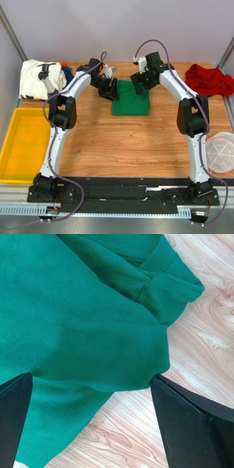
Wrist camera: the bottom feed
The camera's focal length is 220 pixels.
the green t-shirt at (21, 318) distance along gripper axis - 0.036 m
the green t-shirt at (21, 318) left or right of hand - left
